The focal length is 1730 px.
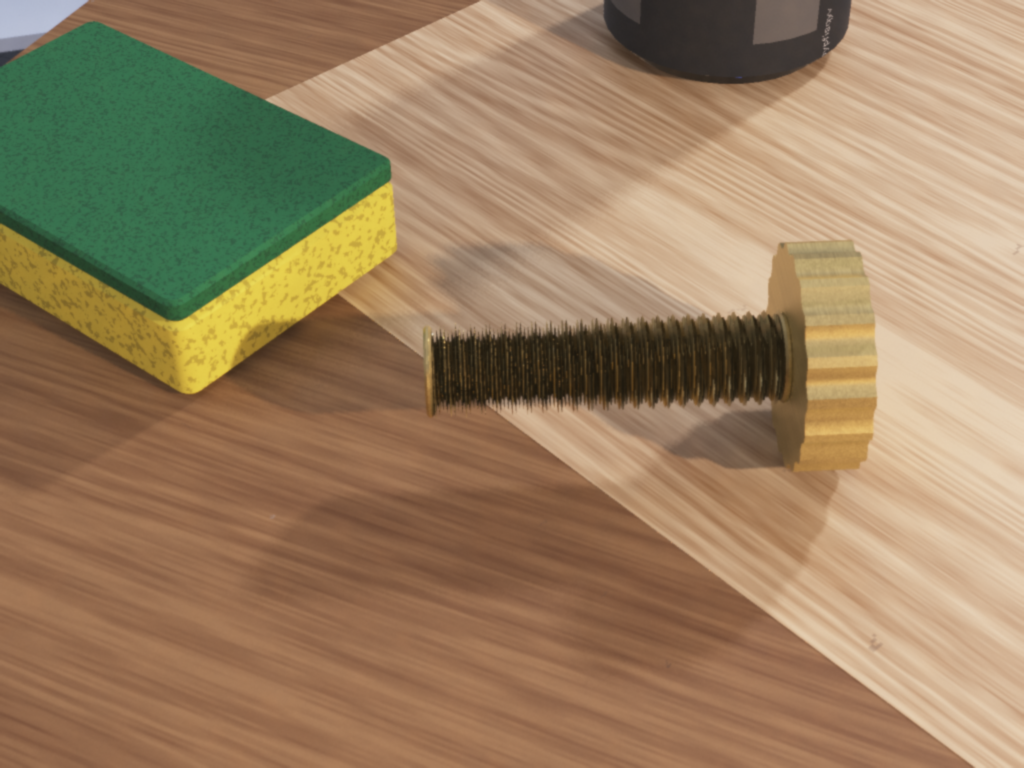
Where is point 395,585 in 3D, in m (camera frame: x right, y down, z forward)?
(-0.023, 0.040, 0.347)

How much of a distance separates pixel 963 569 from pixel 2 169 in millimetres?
237

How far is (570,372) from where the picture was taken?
0.35 metres

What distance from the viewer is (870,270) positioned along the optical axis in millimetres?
420

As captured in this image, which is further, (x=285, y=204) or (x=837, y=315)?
(x=285, y=204)

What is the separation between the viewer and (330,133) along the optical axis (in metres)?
0.42

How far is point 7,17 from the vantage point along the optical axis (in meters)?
1.63

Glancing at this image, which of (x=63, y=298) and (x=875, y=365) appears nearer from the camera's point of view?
(x=875, y=365)

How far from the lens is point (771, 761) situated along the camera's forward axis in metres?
0.31

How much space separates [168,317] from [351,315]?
0.171 ft

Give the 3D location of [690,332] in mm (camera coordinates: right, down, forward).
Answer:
(37, -11, 355)

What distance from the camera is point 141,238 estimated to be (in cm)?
38.8

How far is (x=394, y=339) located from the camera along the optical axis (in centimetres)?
40.4

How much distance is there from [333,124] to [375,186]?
7.1 centimetres

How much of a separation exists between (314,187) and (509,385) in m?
0.08

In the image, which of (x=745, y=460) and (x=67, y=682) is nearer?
(x=67, y=682)

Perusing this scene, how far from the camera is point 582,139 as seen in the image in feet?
1.53
